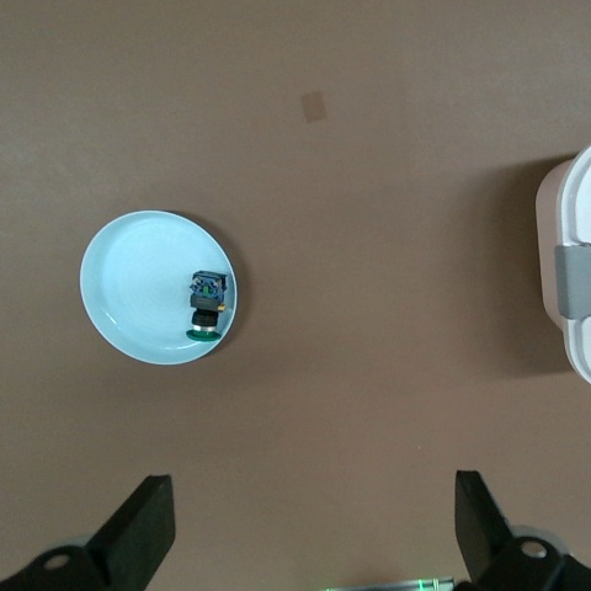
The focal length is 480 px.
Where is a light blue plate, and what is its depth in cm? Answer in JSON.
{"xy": [139, 265], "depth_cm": 56.5}
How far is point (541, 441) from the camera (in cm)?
61.1
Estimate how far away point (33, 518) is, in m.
0.657
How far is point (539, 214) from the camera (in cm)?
51.1
